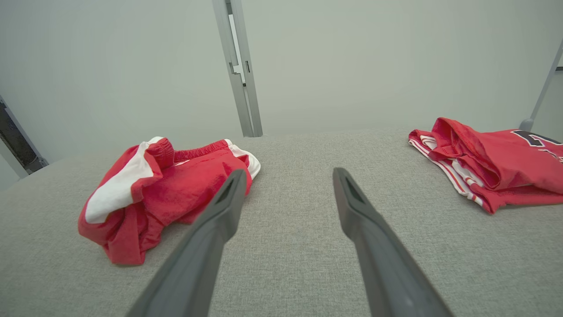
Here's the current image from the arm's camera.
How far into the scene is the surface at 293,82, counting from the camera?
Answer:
722 millimeters
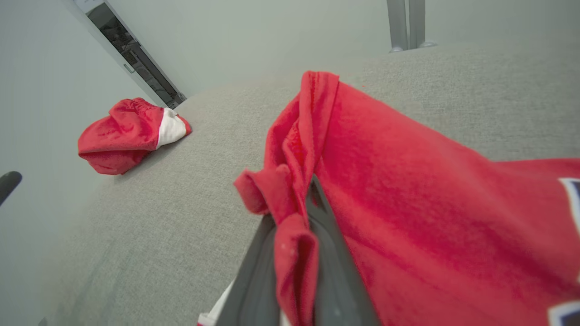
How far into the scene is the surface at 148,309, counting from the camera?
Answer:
187 millimeters
